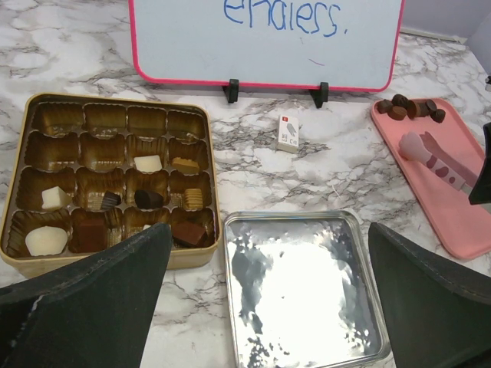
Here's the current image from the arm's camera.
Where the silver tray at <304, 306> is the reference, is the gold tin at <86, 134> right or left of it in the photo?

left

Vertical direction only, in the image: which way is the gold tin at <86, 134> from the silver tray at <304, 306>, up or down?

up

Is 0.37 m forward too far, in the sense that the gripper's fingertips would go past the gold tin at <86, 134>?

Yes

